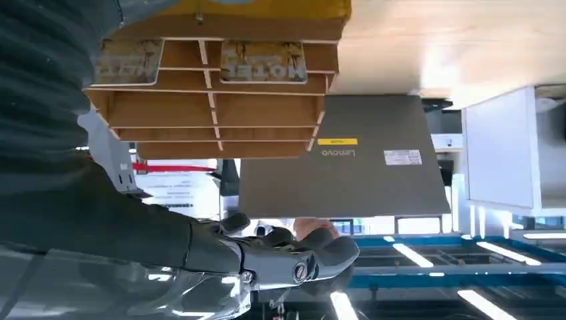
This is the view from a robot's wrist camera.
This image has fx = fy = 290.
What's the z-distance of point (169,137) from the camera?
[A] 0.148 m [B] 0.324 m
[B] 0.324 m
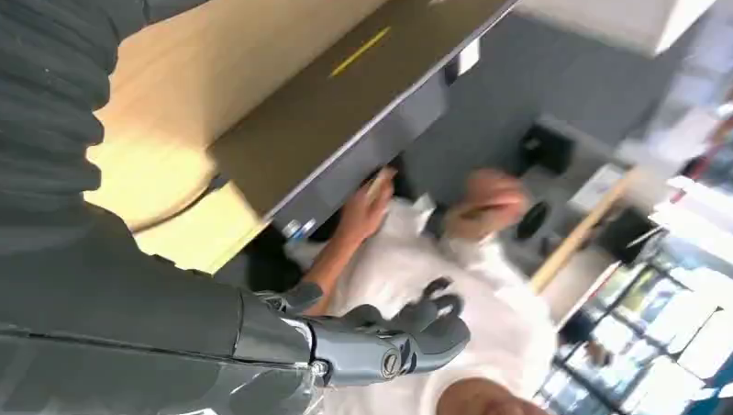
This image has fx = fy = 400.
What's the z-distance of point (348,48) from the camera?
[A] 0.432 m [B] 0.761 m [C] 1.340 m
[A] 0.432 m
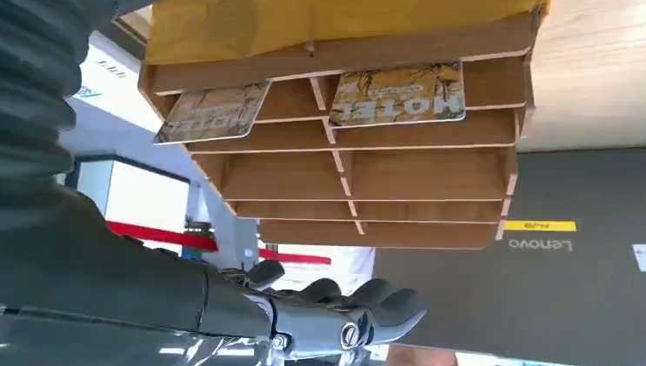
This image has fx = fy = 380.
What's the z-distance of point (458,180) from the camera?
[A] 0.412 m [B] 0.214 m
[B] 0.214 m
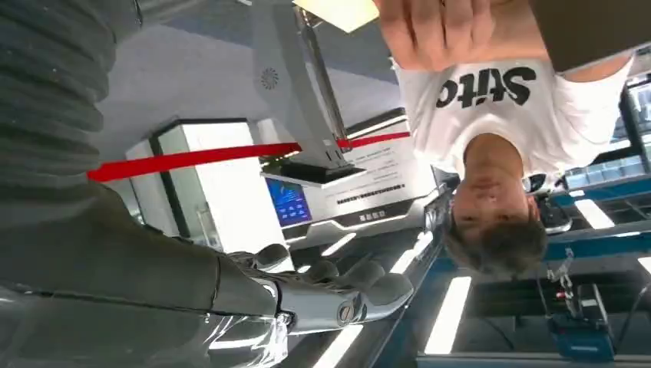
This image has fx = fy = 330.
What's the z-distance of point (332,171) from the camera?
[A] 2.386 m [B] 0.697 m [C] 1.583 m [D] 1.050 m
[C] 1.583 m
